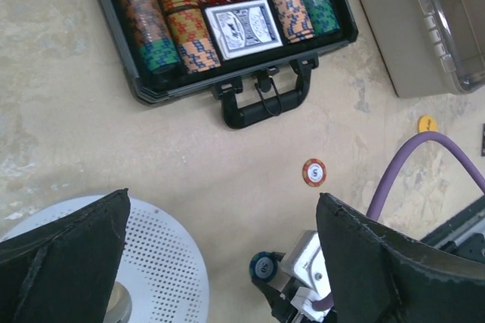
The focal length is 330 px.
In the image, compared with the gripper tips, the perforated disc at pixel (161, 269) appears lower.
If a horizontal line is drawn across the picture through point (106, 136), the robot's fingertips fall below it.
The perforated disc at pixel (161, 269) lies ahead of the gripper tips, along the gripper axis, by 3 cm.
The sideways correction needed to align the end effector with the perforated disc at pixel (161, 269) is 7 cm to the left.
